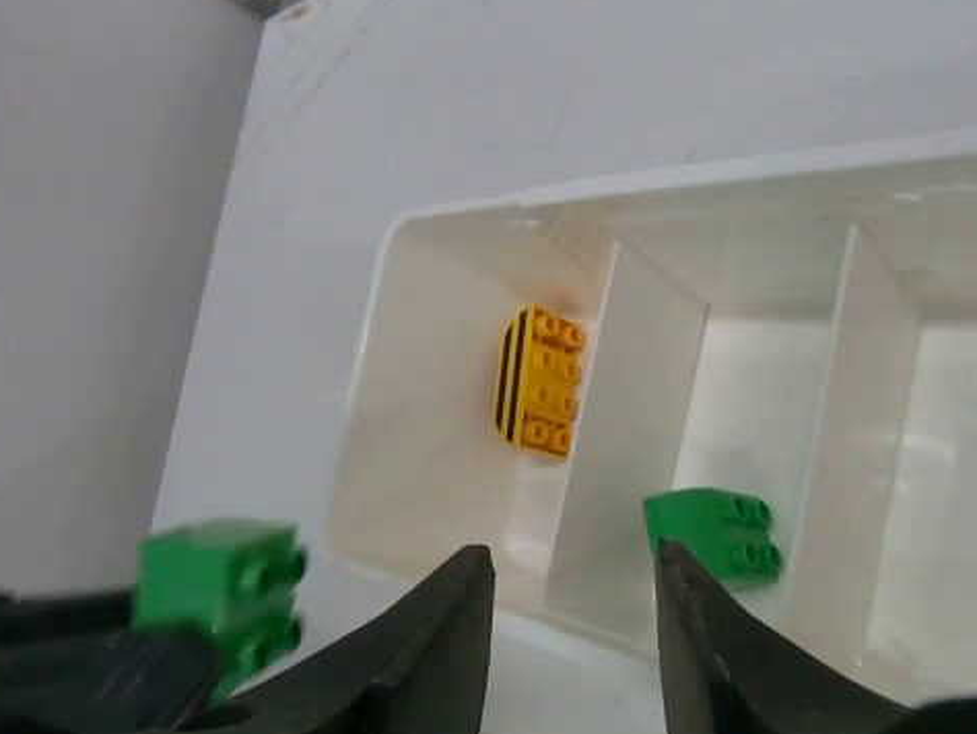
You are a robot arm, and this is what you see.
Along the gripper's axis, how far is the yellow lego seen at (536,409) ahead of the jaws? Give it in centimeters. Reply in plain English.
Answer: In the pointing direction, the distance still to close between the jaws and the yellow lego seen at (536,409) is 15.8 cm.
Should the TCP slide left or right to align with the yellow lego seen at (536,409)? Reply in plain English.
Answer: In this image, the yellow lego seen at (536,409) sits on the gripper's left.
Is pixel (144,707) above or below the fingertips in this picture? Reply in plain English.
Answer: Pixel (144,707) appears below the fingertips in the picture.
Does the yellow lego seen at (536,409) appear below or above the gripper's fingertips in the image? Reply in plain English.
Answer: In the image, the yellow lego seen at (536,409) is above the gripper's fingertips.
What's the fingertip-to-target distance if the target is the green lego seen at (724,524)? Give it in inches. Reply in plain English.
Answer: The straight-line distance between the gripper tips and the green lego seen at (724,524) is 5.2 in.
